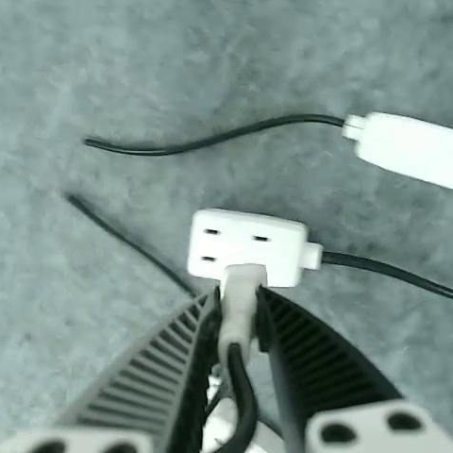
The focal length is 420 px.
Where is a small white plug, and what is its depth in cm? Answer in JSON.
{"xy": [448, 158], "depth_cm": 15.9}
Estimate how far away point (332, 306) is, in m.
0.20
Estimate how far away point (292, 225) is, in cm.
18.6
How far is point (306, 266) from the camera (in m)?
0.19
